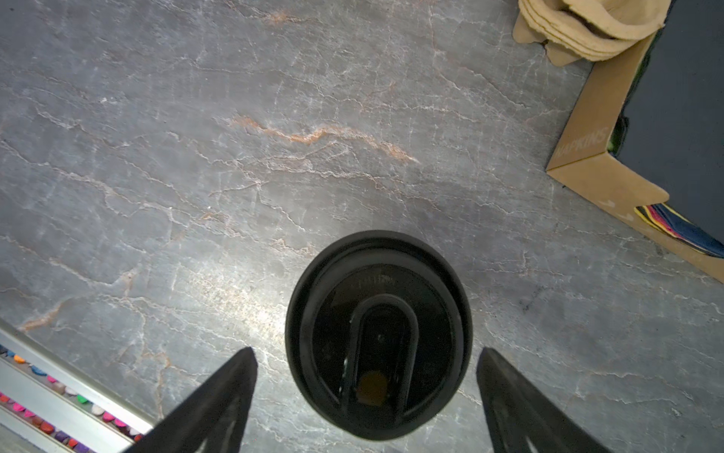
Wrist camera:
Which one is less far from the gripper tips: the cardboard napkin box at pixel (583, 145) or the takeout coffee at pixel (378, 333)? The takeout coffee is the closer one.
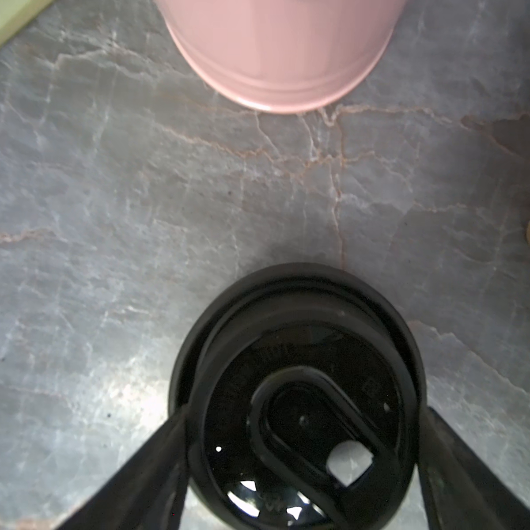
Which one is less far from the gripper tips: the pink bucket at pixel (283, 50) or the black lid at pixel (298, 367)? The black lid is the closer one.
